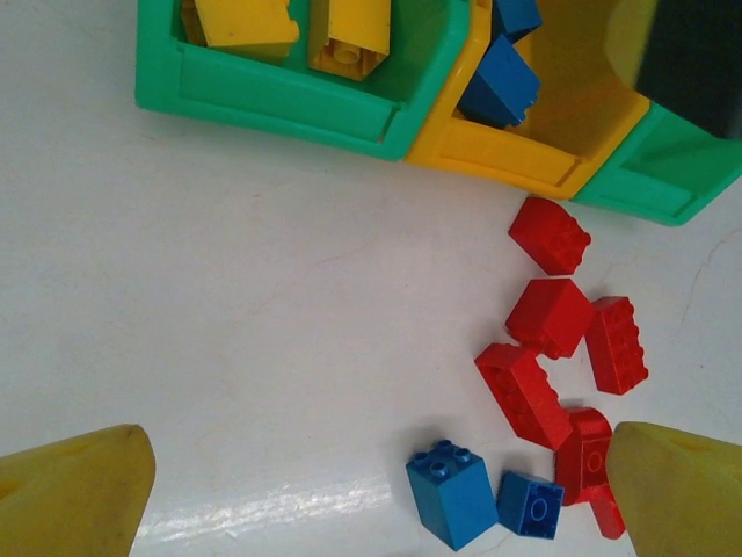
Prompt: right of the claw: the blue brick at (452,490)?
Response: yes

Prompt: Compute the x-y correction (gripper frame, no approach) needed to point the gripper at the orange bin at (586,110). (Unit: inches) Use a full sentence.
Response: The in-plane displacement from the gripper axis to the orange bin at (586,110) amounts to 4.8in right and 1.8in up.

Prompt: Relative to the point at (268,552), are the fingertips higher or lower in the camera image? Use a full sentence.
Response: In the camera image, the fingertips appear higher than the point at (268,552).

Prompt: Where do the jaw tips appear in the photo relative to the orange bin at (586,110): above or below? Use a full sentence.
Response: The jaw tips appear below the orange bin at (586,110) in the photo.

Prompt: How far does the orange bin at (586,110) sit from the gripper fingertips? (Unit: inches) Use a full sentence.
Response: Distance from the claw tips to the orange bin at (586,110) is estimated at 9.8in.

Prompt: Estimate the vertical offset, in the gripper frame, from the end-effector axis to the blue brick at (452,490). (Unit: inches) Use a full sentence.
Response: The gripper's vertical error to the blue brick at (452,490), expressed in its own frame, is 5.0in down.

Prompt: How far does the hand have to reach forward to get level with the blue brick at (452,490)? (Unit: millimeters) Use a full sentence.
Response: Ignoring sideways offset, the blue brick at (452,490) is ahead of the fingertips along the gripper's axis by 94mm.

